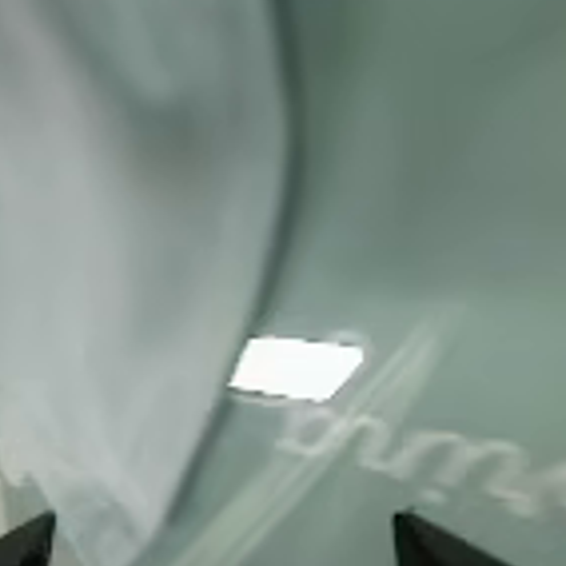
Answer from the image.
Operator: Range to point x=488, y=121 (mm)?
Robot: 171 millimetres
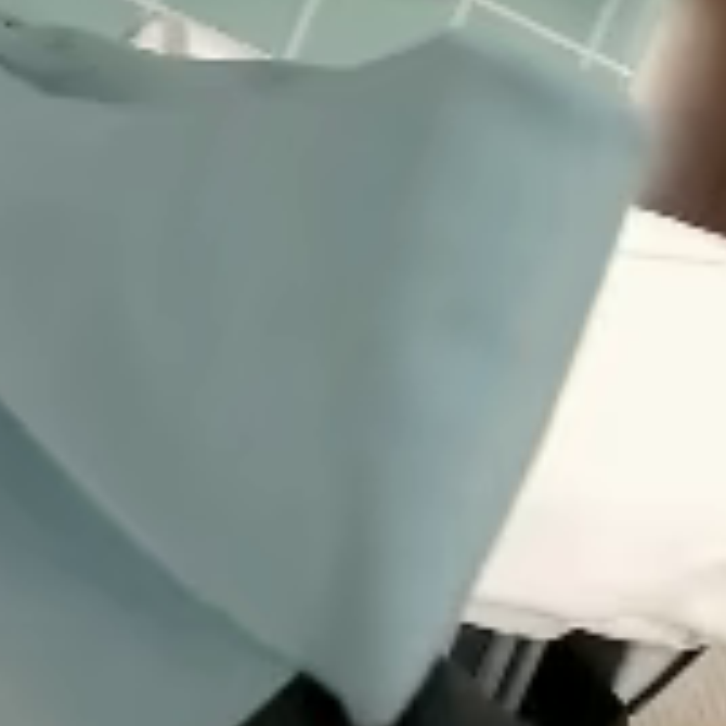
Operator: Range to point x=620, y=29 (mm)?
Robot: 512 millimetres
